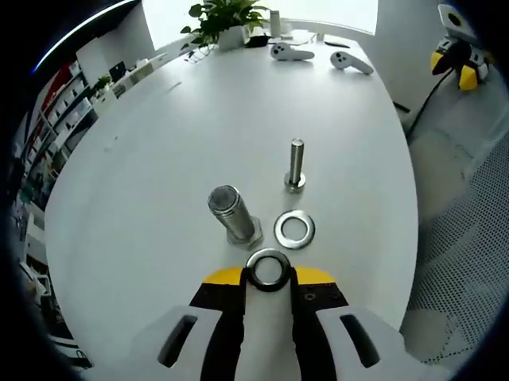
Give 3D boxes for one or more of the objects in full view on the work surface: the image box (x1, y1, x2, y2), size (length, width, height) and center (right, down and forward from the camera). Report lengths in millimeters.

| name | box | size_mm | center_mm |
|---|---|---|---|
| thick metal bolt | [208, 185, 262, 248] | [24, 21, 67] | [-10, 24, 118] |
| thin metal screw | [289, 139, 305, 185] | [9, 7, 61] | [34, -17, 139] |
| thick metal bolt | [285, 139, 305, 193] | [19, 13, 61] | [36, -18, 138] |

